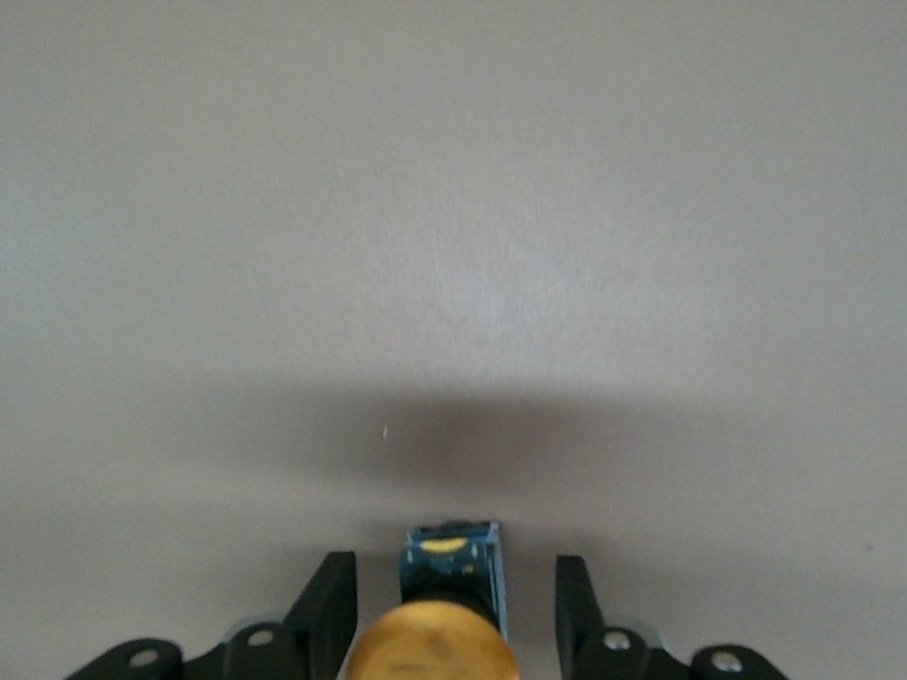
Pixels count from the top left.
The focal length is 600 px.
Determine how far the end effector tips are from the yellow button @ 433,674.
1.6 in.
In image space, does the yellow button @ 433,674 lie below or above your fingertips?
Below.
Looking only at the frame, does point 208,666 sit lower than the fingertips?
Yes.
